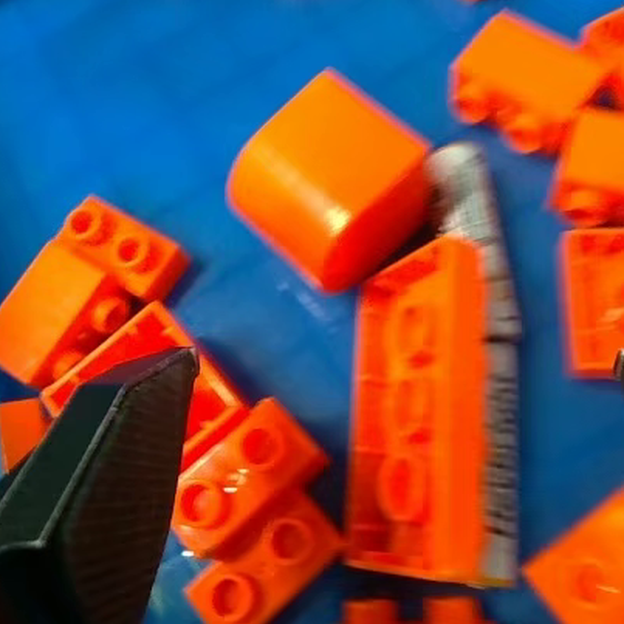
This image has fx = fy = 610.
What does the long orange plastic brick at pixel (x=423, y=414) measure across (inches)?
1.1
To pick up the rounded orange brick at pixel (x=329, y=178), how wide is it across (inches)?
1.6
The long orange plastic brick at pixel (x=423, y=414) — real length (inches)?
2.6
How far into the scene is the long orange plastic brick at pixel (x=423, y=414), counting from the camera (inches)?
4.7
In three-dimensional space, how far apart are the long orange plastic brick at pixel (x=423, y=414) and the slim silver-grey battery at pixel (x=493, y=350) (inches)?
0.8
Give me the range from the camera to the slim silver-grey battery at pixel (x=493, y=350). I need it in inches.
4.9
